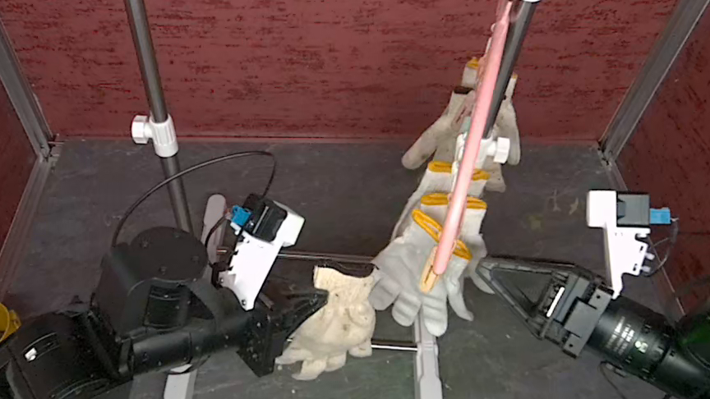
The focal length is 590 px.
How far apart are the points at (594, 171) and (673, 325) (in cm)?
80.4
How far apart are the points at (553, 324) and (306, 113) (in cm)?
78.6
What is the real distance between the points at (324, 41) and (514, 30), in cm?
54.9
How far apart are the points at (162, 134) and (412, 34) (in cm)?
55.8
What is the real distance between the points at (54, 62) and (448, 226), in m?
0.904
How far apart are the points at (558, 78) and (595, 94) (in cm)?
9.7
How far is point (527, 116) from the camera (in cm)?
122.3
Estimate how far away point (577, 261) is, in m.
1.057
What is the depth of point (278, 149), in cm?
122.6
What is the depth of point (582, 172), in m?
1.193
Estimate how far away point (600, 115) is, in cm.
121.8
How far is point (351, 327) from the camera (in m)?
0.619
